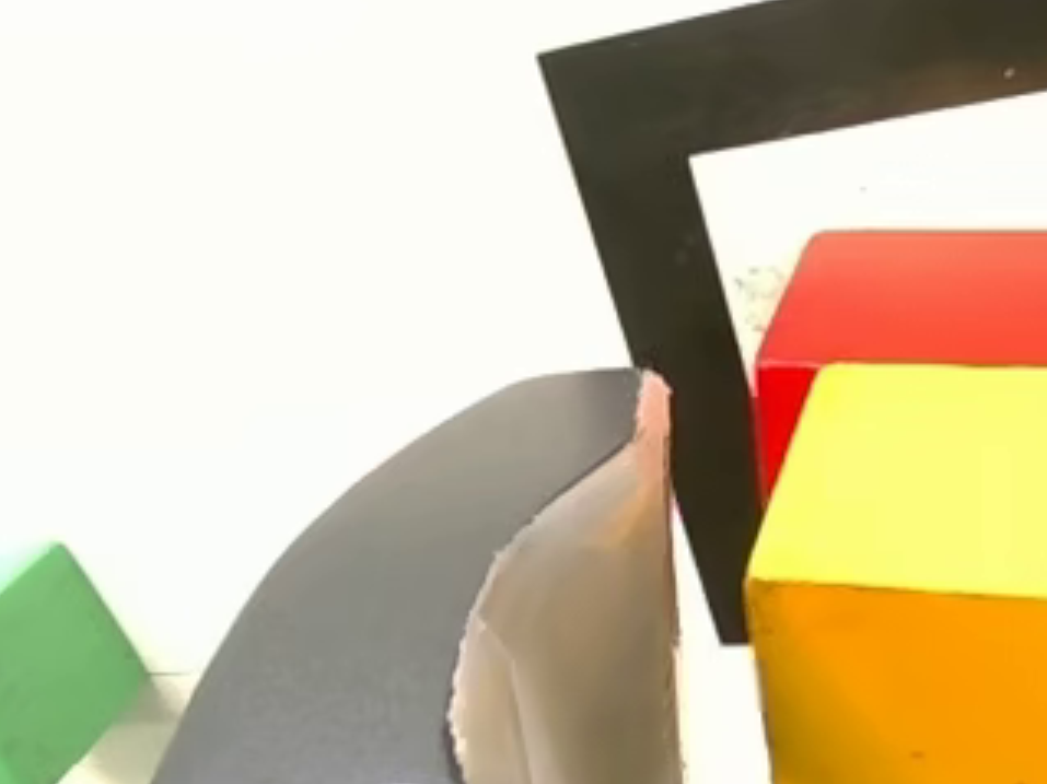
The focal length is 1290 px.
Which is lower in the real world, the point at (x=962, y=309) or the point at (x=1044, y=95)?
The point at (x=1044, y=95)

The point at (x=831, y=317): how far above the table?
Roughly 27 millimeters

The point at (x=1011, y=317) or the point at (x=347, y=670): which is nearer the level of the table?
The point at (x=1011, y=317)

